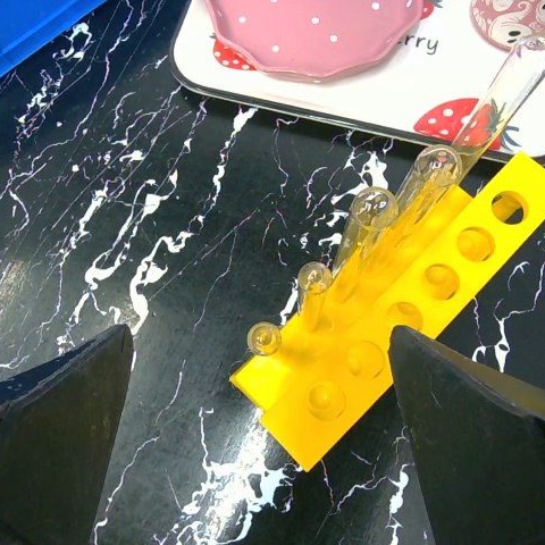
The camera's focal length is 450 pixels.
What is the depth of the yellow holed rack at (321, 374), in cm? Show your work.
Real size ≈ 22.0 cm
Edges: (261, 421), (517, 154)
Size in pixels = sqrt((517 - 261)^2 + (421 - 154)^2) = 370 px
Distance from the camera = focal length * real size / size in pixels = 450 * 22.0 / 370 = 26.8 cm
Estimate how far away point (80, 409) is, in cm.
10.7
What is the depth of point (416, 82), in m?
0.384
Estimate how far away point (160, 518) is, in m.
0.325
